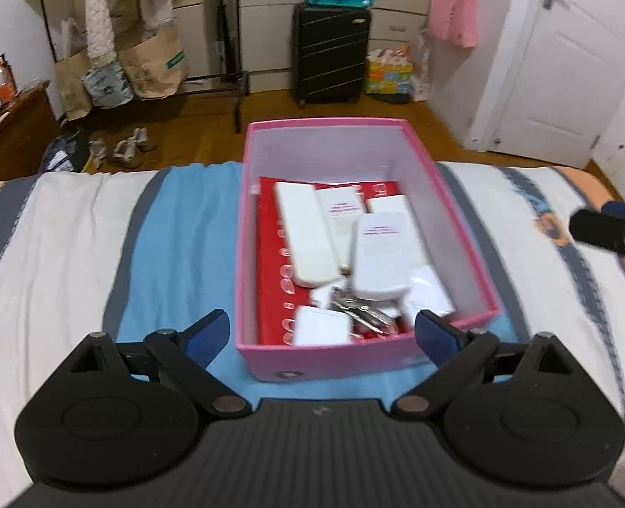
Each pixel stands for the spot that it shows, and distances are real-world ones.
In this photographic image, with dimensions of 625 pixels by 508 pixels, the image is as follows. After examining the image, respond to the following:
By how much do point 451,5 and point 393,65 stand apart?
1.652 feet

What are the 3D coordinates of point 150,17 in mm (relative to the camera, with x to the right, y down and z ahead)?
(-760, -1074, 980)

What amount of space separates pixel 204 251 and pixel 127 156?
3.307ft

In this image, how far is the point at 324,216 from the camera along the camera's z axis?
0.372m

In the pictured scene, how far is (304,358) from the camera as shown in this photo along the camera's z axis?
0.223m

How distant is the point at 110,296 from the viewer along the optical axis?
1.063 ft

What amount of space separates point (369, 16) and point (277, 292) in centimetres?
139.0

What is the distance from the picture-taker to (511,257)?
1.226 ft

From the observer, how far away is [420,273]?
306 millimetres

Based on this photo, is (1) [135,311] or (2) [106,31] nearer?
(1) [135,311]

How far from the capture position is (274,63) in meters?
1.401

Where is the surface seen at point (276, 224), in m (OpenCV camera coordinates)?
(-0.042, -0.034, 0.358)

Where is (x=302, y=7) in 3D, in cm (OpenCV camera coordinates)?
(-5.2, -106.7, 104.7)

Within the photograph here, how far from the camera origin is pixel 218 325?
0.122m

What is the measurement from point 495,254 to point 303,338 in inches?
11.37

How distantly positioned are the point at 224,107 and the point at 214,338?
1.580 meters

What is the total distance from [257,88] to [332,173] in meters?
1.373

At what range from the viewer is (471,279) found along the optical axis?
0.261 m

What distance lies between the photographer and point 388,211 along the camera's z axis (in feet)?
1.279

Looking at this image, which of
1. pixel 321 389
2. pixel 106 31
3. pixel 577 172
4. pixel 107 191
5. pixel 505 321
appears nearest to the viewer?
pixel 321 389

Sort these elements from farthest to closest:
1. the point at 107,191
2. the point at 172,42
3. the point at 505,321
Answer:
1. the point at 172,42
2. the point at 107,191
3. the point at 505,321

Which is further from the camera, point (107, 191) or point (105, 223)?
point (107, 191)

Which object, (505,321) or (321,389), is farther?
(505,321)
